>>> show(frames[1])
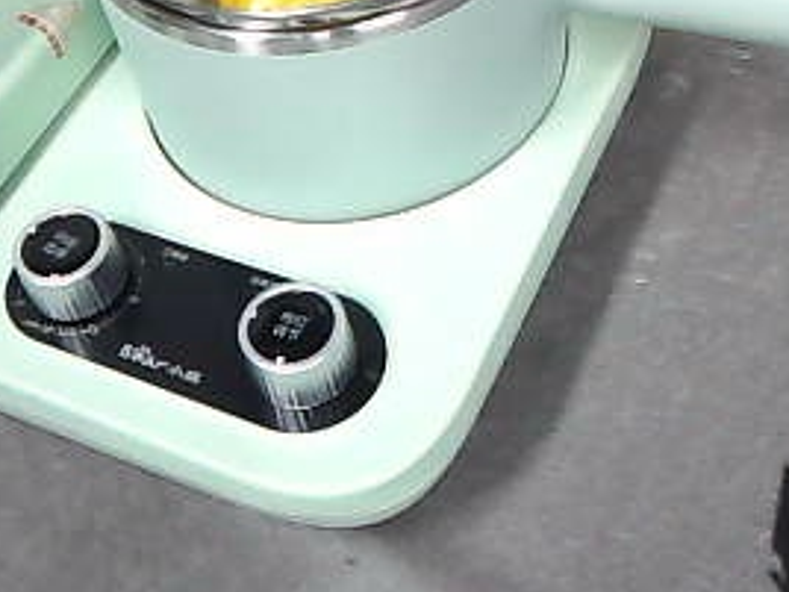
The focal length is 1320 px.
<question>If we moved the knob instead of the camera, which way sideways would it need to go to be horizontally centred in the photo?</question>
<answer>Right.</answer>
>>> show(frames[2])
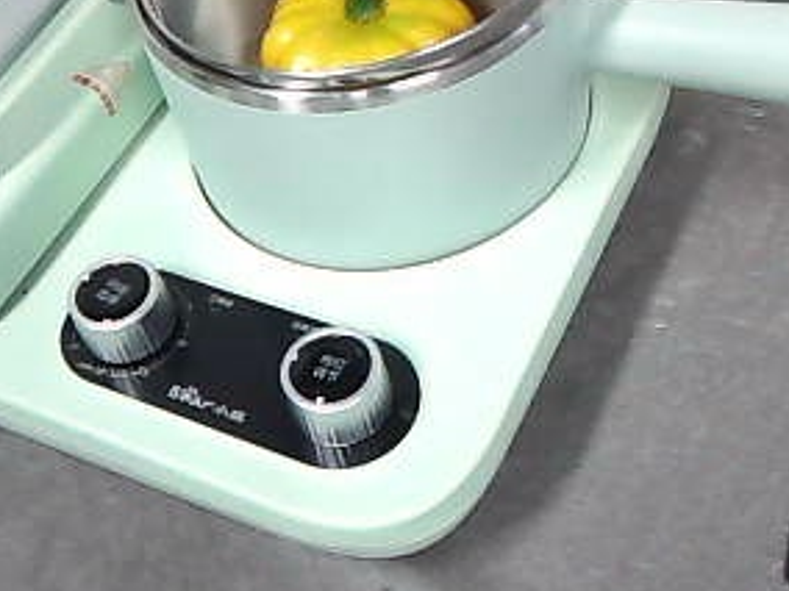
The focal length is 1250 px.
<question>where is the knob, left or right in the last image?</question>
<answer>Left.</answer>
